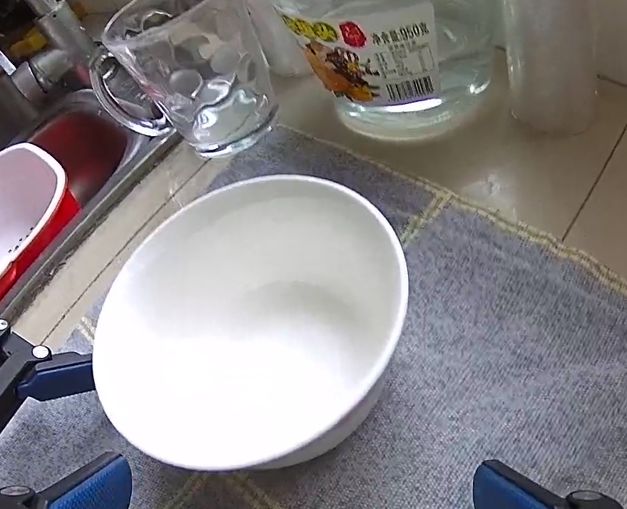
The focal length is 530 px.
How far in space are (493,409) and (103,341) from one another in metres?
0.141

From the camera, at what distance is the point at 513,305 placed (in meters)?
0.194

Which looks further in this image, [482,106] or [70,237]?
[70,237]

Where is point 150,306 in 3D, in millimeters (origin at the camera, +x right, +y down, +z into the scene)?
(-63, 19, 199)

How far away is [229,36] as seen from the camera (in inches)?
10.21

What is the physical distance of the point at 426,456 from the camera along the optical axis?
169mm

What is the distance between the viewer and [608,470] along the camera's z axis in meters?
0.147

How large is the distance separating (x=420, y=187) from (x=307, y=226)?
0.073m

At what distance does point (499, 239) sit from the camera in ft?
0.703

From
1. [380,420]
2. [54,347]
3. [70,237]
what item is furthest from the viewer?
[70,237]

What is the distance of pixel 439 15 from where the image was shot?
0.708ft

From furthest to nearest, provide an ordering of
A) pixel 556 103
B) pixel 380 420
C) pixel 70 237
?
1. pixel 70 237
2. pixel 556 103
3. pixel 380 420

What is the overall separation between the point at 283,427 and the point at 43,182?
343 millimetres

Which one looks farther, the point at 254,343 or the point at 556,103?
the point at 556,103

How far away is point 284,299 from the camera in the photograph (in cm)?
21.8

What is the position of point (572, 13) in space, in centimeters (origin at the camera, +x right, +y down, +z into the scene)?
(11.2, -11.0, 19.8)

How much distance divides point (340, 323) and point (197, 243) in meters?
0.065

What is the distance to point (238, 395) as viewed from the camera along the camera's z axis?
200mm

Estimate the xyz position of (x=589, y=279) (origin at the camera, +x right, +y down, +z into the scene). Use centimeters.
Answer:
(10.8, 0.6, 18.9)

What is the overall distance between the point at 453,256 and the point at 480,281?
17 mm

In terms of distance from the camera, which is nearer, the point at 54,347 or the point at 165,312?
the point at 165,312

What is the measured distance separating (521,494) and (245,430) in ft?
0.375

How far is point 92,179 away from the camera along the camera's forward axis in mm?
373
